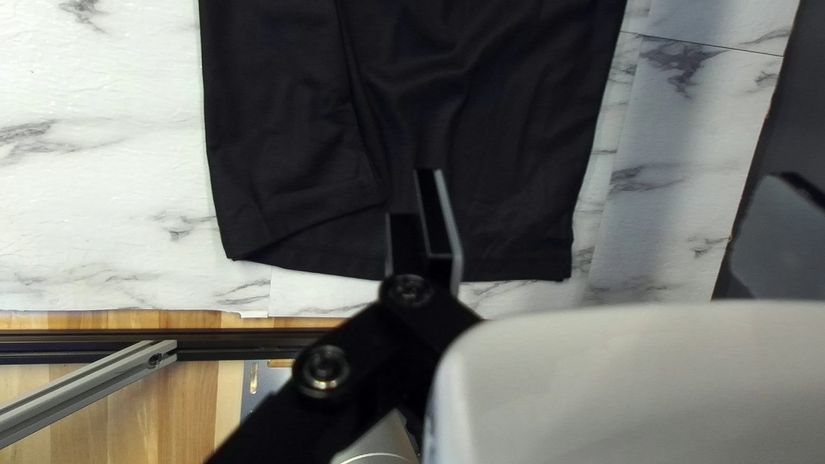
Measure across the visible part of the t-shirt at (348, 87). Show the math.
Actual span ≈ 34.0 cm
Endpoints: (204, 87), (604, 87)
Span in the image = 604 − 204 = 400 px
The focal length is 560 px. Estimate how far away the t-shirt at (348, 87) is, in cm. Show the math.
Distance = focal length × actual span / span in the image = 560 × 34.0 / 400 = 47.6 cm
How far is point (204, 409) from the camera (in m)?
0.499
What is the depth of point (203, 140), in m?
0.433
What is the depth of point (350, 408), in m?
0.094
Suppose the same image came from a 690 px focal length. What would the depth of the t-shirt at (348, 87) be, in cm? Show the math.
Distance = focal length × actual span / span in the image = 690 × 34.0 / 400 = 58.6 cm
